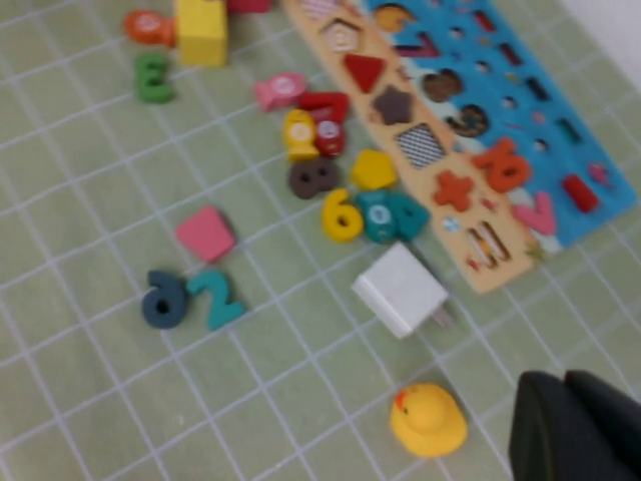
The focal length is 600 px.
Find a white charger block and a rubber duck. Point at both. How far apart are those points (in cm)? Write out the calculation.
White charger block: pixel (397, 288), depth ~ 41.6 cm
Rubber duck: pixel (428, 423), depth ~ 38.3 cm
Offset in the image plane ~ 8.4 cm
Depth offset = 41.6 - 38.3 = 3.3 cm
Straight-line distance = sqrt(offset in the image plane**2 + depth offset**2) = sqrt(8.4**2 + 3.3**2) = 9.0 cm
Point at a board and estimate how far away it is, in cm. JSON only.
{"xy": [468, 114], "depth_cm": 50.8}
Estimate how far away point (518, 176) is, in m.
0.49
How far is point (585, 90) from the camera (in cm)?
53.7
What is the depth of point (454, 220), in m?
0.47
